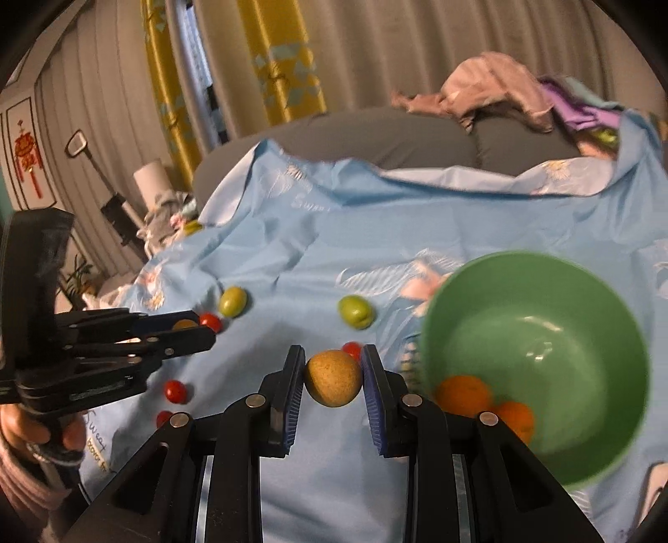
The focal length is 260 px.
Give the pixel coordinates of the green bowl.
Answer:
[585, 459]

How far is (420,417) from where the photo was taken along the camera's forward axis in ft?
0.224

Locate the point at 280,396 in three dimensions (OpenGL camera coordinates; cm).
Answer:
(-1.8, -3.8, -8.3)

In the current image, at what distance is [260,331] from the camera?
30.8 centimetres

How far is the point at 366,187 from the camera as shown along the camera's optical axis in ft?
1.648

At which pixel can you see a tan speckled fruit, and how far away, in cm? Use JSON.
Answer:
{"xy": [332, 378], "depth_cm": 10.3}

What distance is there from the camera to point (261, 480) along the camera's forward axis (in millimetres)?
164

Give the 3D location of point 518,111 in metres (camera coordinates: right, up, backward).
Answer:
(0.397, 0.374, -0.343)

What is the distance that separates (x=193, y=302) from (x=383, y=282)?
25.9 centimetres

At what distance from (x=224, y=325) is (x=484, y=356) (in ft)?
1.039

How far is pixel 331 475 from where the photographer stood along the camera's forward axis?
0.527 feet

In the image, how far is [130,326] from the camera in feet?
0.481

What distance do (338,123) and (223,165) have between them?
33.8cm

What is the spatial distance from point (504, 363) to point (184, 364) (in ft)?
1.194

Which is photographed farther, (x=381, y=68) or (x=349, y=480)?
(x=381, y=68)

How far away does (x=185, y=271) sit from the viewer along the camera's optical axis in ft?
1.477

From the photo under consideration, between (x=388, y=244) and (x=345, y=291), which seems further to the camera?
(x=388, y=244)

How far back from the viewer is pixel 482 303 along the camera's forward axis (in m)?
0.218

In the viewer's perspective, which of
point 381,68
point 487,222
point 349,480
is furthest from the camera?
point 381,68
